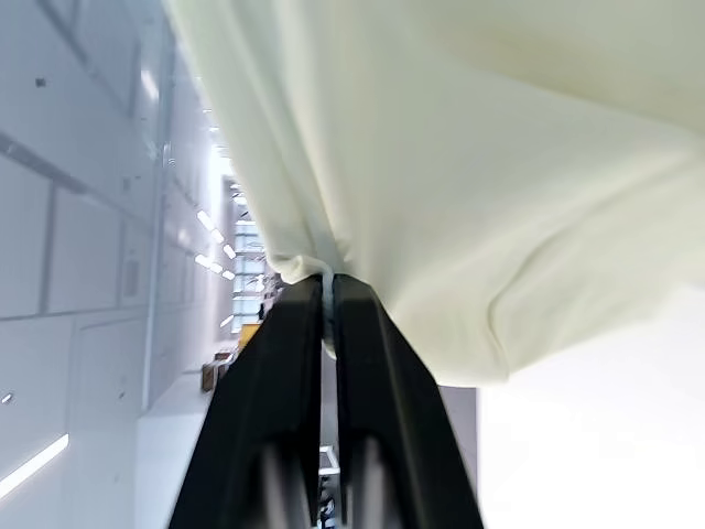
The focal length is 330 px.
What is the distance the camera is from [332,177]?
10.0 cm

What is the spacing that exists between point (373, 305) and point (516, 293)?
0.090m

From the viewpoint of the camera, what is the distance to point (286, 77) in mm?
93

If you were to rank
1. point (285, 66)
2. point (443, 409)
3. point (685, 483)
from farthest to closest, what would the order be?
point (685, 483) → point (285, 66) → point (443, 409)

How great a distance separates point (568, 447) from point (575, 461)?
11 millimetres

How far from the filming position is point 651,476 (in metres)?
0.229

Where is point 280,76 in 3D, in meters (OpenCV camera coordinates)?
(-0.020, -0.056, 0.093)

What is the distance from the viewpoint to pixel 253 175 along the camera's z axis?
0.317 ft

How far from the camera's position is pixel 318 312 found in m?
0.077

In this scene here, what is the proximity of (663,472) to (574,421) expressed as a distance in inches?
2.90

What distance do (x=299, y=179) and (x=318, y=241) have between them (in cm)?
1.9

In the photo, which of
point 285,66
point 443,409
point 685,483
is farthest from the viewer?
point 685,483

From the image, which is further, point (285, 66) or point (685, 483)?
point (685, 483)

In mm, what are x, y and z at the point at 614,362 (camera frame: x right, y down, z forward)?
(205, 65, 261)

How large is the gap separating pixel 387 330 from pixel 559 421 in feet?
1.074

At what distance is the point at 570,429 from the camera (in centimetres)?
29.8

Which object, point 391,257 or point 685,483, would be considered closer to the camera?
point 391,257

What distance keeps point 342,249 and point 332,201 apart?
0.049 ft

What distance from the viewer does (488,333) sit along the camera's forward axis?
14.7cm

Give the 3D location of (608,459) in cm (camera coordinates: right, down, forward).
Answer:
(20.2, 14.2, 26.1)

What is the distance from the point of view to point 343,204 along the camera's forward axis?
0.101 meters

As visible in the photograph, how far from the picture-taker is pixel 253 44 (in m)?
0.090
